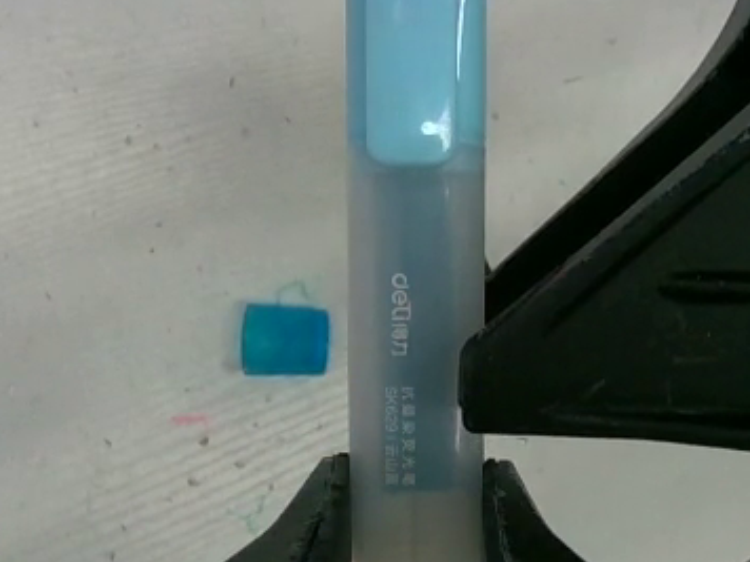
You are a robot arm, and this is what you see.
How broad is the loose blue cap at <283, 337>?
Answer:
Approx. 3.3cm
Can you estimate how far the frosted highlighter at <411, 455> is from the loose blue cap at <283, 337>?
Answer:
Approx. 18.3cm
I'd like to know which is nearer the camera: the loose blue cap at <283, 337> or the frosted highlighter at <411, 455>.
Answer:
The frosted highlighter
